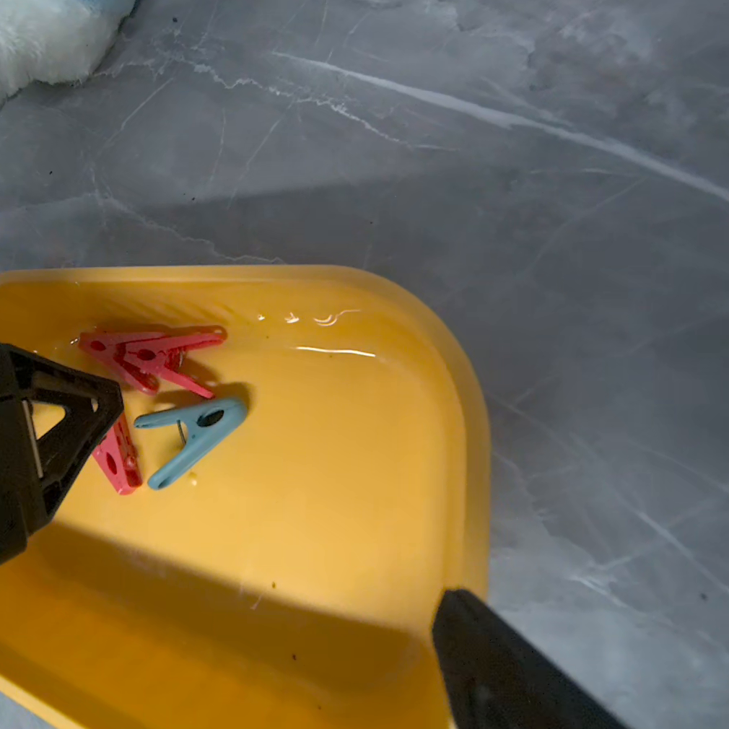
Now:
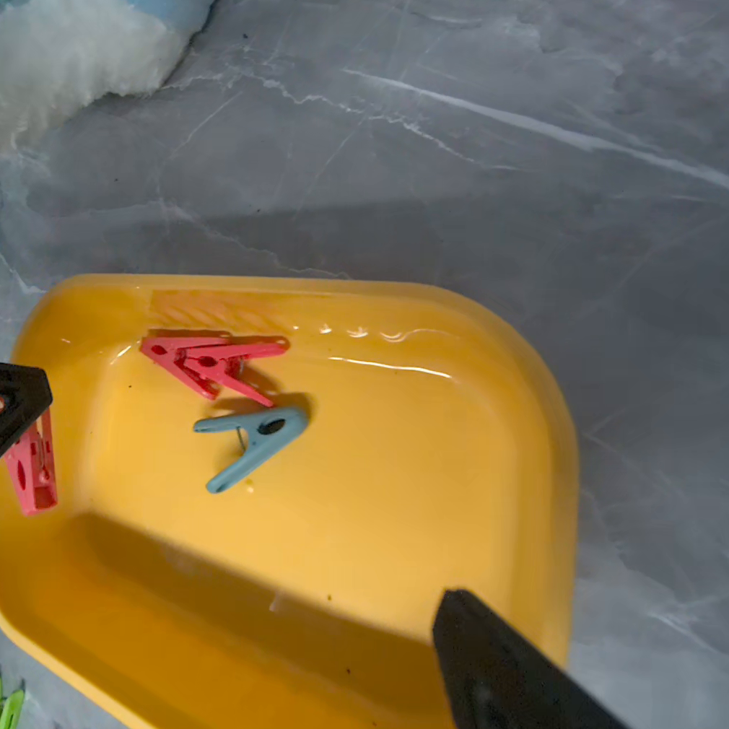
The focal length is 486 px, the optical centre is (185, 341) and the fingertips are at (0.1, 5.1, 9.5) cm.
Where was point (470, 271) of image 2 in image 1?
[396, 252]
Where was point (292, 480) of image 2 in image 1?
[233, 470]
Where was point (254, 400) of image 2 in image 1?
[194, 392]
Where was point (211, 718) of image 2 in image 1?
[153, 719]
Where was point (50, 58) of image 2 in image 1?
out of view
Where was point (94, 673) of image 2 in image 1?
[38, 685]
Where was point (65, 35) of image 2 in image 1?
out of view
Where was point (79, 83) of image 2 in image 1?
[2, 71]
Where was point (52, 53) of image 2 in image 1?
out of view
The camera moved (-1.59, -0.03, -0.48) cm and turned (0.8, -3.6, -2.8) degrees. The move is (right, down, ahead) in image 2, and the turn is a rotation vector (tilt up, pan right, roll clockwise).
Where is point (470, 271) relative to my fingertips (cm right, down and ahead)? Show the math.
Same point in image 1: (396, 252)
Lens distortion: small
Without the rotation = (396, 252) rotated by (-0.8, 3.6, 2.8) degrees = (437, 268)
Shift in x = 437 − 470 = -33 px
Pixels from centre = 437 − 185 = 252 px
Depth = (focal length × move right − pixels from centre × move ahead) ÷ shift = (486 × (-1.59) − 252 × (-0.48)) ÷ (-33) = (-772.74 − (-120.96)) ÷ (-33) = -651.78 ÷ (-33) = 19.8 cm
Right of the camera ≈ 11.5 cm
Down from the camera ≈ -2.6 cm
From the fingertips = (right, down, depth) − fingertips = (11.5, -2.6, 19.8) − (0.1, 5.1, 9.5) = (11.4, -7.7, 10.3) cm
Between the fingers? no
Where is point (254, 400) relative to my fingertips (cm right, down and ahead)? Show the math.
Same point in image 1: (194, 392)
Lens distortion: small
Without the rotation = (194, 392) rotated by (-0.8, 3.6, 2.8) degrees = (222, 400)
Shift in x = 222 − 254 = -32 px
Pixels from centre = 222 − 185 = 37 px
Depth = (focal length × move right − pixels from centre × move ahead) ÷ shift = (486 × (-1.59) − 37 × (-0.48)) ÷ (-32) = (-772.74 − (-17.76)) ÷ (-32) = -754.98 ÷ (-32) = 23.6 cm
Right of the camera ≈ 3.3 cm
Down from the camera ≈ 2.7 cm
From the fingertips = (right, down, depth) − fingertips = (3.3, 2.7, 23.6) − (0.1, 5.1, 9.5) = (3.2, -2.4, 14.1) cm
Between the fingers? no
